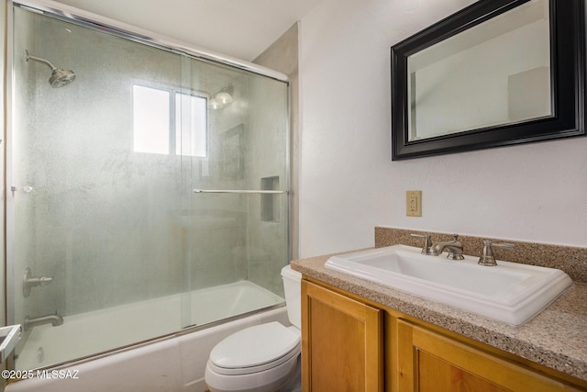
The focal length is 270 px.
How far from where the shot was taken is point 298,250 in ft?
7.00

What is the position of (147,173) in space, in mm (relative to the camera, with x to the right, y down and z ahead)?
(-1002, -157, 1821)

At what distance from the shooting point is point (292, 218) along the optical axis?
219 cm

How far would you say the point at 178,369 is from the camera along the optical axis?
5.05ft

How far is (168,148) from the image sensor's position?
6.09 feet

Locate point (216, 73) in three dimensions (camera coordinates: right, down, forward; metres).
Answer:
(-0.57, -0.91, 1.99)

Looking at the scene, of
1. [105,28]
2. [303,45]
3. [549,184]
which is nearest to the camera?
[549,184]

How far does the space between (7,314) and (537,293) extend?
6.99 feet

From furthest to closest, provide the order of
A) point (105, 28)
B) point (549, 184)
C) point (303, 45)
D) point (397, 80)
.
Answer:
point (303, 45), point (105, 28), point (397, 80), point (549, 184)

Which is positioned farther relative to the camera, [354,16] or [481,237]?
[354,16]

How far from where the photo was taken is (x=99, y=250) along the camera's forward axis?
1.73m

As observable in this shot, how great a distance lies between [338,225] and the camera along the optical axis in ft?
5.56

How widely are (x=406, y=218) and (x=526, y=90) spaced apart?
0.65 metres

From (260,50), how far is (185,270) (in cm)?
202

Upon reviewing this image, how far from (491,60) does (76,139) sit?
2.13 meters

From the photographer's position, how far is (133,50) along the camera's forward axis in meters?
1.71

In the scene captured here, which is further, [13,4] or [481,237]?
[13,4]

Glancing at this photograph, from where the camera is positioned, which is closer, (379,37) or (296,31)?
(379,37)

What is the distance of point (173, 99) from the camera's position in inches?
72.8

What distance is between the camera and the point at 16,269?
1362mm

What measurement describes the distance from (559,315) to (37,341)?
7.22ft

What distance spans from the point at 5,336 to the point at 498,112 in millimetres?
1936

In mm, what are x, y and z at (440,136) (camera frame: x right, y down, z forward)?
(633, -256, 1144)
